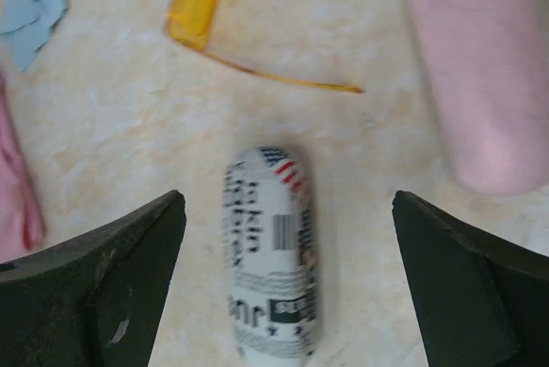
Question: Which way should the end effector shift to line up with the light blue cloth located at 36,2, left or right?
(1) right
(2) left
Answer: 2

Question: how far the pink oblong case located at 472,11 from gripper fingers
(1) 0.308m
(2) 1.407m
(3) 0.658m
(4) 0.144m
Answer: 4

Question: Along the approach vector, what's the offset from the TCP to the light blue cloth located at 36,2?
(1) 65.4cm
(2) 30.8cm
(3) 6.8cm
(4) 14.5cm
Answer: 2

